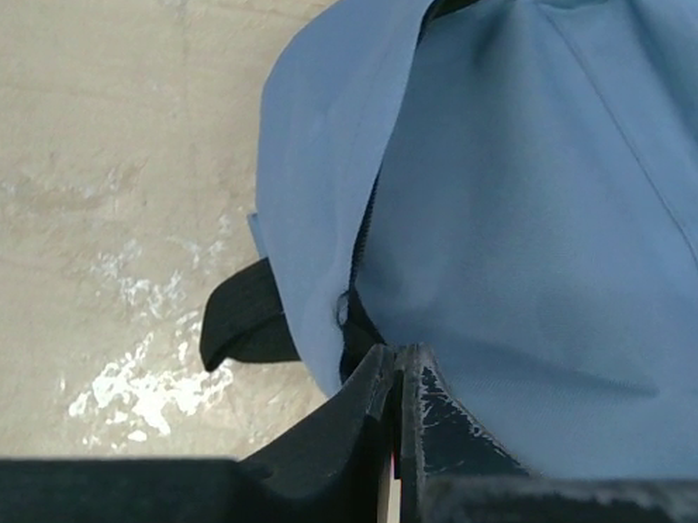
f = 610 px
The bag seen at <619, 196> appears at a camera distance of 285 mm.
For alignment with the bag seen at <619, 196>, the direction of travel is right.
